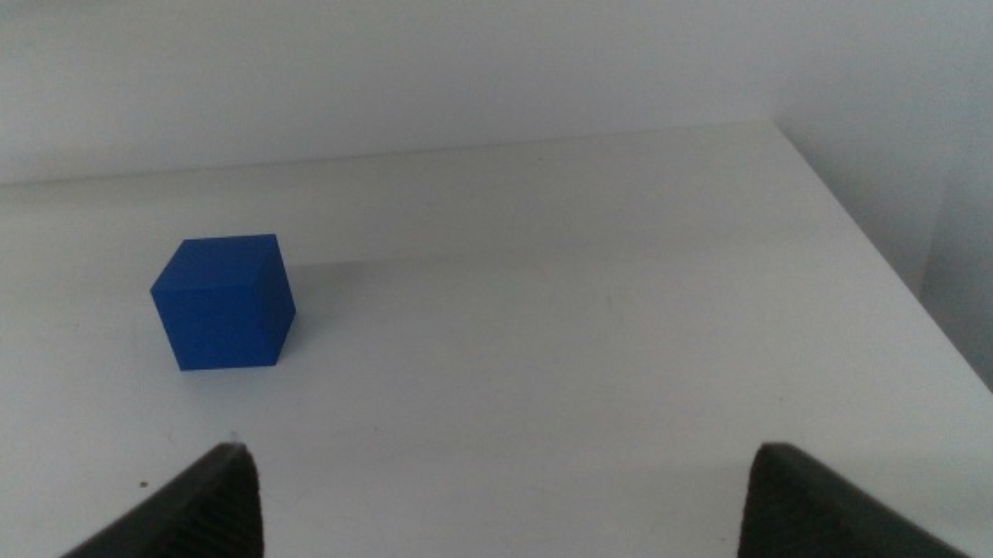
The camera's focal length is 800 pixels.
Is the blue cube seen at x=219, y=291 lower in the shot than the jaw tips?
no
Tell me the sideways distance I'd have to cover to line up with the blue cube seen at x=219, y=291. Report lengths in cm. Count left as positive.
13
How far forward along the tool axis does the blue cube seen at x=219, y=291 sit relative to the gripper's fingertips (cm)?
26
